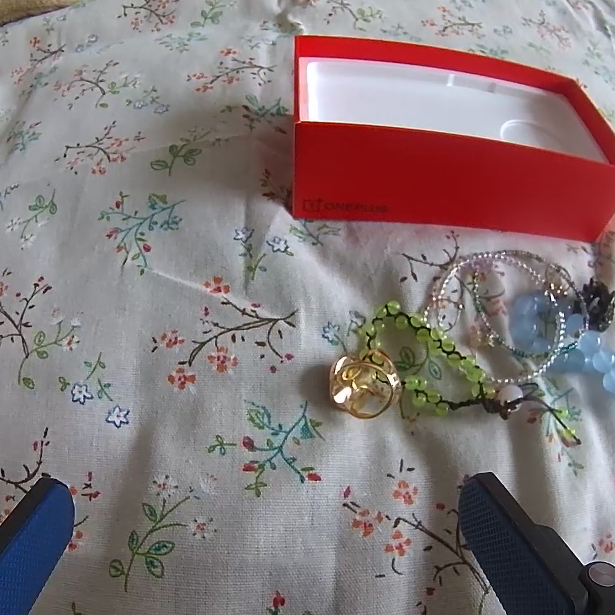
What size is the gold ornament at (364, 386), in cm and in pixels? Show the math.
Physical span: about 2.6 cm
Edges: (357, 356), (372, 418)
Apparent span = sqrt((372 - 357)^2 + (418 - 356)^2) = 64 px
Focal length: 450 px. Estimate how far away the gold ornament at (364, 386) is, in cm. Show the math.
Distance from the camera = focal length * physical span / apparent span = 450 * 2.6 / 64 = 18.3 cm
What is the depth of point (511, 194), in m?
0.188
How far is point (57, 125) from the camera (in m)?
0.266
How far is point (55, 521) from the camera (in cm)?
9.3
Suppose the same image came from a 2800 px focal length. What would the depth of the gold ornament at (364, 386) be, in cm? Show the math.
Distance from the camera = focal length * physical span / apparent span = 2800 * 2.6 / 64 = 113.8 cm
